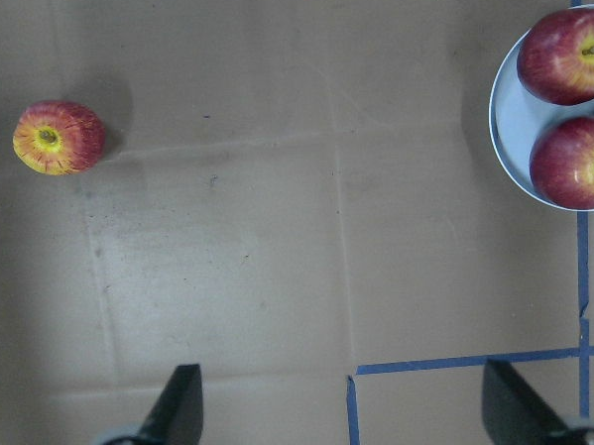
I want to know the distance between the gripper fingertips and the apple at (568, 57). 328mm
how far forward along the approach axis is the plate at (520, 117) relative to the finger tips 282mm
how much left or right till im lined up with the plate 185mm right
Based on the wrist camera, what up or down move of the end effector aligns it with the plate? 114mm up
